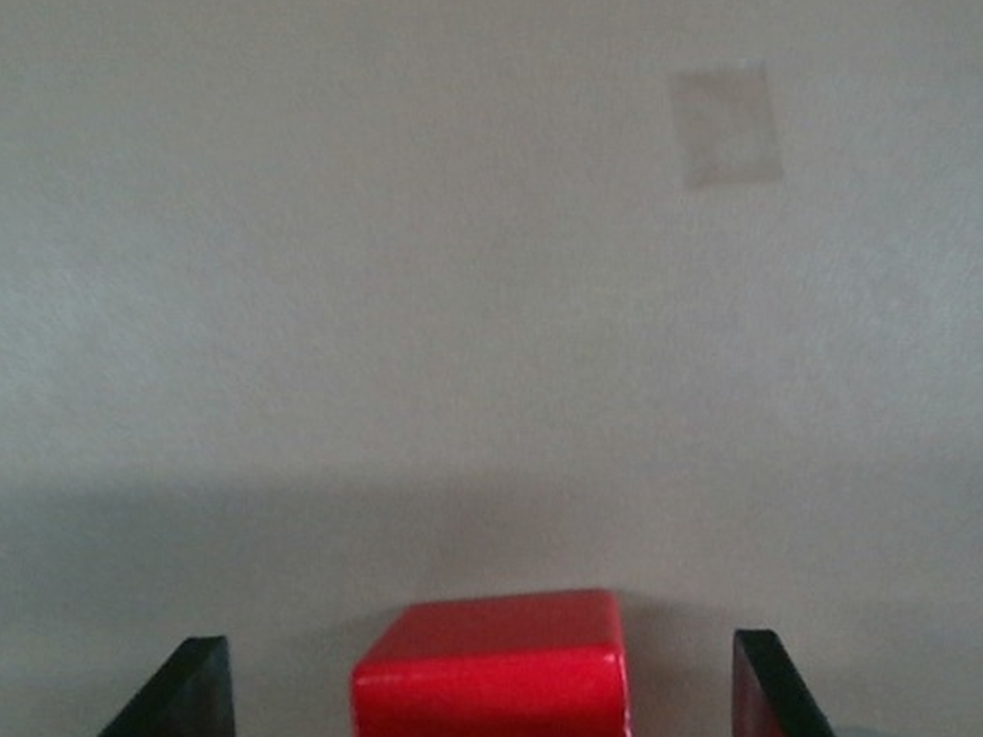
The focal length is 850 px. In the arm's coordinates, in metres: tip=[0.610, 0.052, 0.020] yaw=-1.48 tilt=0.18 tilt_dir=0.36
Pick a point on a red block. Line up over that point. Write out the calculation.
Red block: at (498, 718)
Spot straight below the gripper: (487, 651)
Error right in the image ≈ 0.003 m
Error up in the image ≈ -0.007 m
Image right, in the arm's axes = (cos(yaw), sin(yaw)) = (cos(-1.48), sin(-1.48)) = (0.091, -0.996)
Image up, in the arm's axes = (-sin(yaw), cos(yaw)) = (0.996, 0.091)
Move = error right × image right + error up × image up = 0.003 × (0.091, -0.996) + (-0.007) × (0.996, 0.091) = (-0.007, -0.004) m
New position = tip + move = (0.610, 0.052) + (-0.007, -0.004) = (0.603, 0.048) m
Distance to move = √((-0.007)² + (-0.004)²) = 0.008 m
Lined up to begin with (within 0.02 m)? 0.008 < 0.02, so yes
